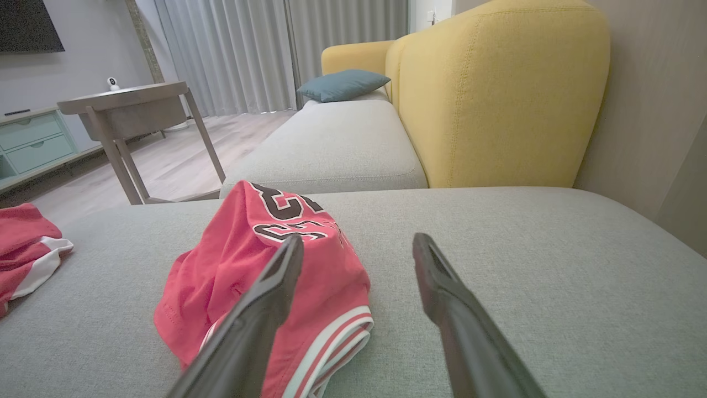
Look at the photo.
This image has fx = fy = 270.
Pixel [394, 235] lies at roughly 365 mm from the camera.
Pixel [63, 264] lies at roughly 383 mm from the camera.
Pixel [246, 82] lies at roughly 3565 mm from the camera.
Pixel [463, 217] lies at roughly 396 mm from the camera.
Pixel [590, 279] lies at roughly 281 mm from the camera.
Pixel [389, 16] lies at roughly 3131 mm from the camera.
